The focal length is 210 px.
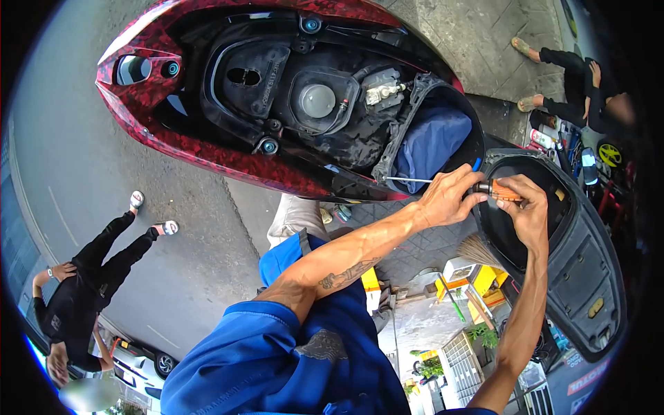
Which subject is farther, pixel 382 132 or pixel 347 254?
pixel 382 132

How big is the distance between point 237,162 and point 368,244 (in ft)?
0.761

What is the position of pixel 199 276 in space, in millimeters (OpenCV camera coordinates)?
(-1276, 767, 1790)

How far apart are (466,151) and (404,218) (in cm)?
47.2

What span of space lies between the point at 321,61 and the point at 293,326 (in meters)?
0.384

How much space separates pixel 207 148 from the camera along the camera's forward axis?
0.837 ft

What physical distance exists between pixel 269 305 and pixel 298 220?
0.342 m

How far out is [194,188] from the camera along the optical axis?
4.297 feet

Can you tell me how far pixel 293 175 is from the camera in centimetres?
35.0

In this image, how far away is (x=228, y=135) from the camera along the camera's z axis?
0.996ft

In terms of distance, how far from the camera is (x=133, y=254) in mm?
1082

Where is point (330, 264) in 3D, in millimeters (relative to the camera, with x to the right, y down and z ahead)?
(7, 95, 311)

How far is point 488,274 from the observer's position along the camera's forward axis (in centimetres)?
148.7

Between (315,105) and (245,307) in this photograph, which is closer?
(245,307)

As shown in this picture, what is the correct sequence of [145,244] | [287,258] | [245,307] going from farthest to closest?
[145,244] > [287,258] > [245,307]

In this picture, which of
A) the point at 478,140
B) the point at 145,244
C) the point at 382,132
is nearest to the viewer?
the point at 382,132

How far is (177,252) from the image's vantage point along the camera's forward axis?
62.38 inches

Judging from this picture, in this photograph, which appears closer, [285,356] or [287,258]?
[285,356]

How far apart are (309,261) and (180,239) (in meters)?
1.753

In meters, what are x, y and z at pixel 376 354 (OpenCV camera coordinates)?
(0.073, 0.221, 0.243)

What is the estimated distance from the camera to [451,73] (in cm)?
35.0

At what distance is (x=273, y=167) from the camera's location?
323 millimetres

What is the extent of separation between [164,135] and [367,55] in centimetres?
34.5
